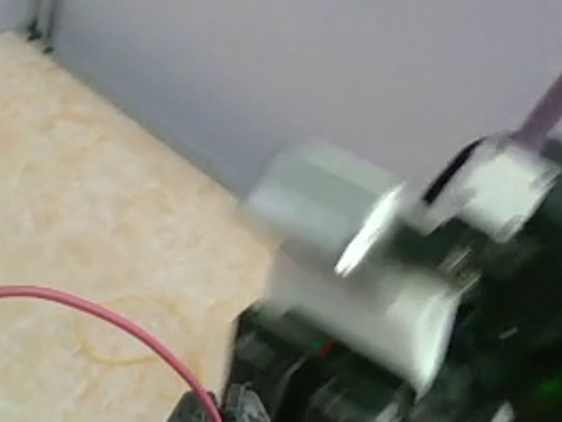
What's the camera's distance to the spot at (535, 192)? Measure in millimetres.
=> 268 millimetres
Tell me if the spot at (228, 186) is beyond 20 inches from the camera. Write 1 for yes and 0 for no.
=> 1
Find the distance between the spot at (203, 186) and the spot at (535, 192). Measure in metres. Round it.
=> 0.69 metres
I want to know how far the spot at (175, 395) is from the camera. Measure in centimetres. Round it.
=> 72 centimetres
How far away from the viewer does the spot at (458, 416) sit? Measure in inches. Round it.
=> 11 inches
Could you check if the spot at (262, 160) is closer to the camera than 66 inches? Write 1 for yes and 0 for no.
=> 1
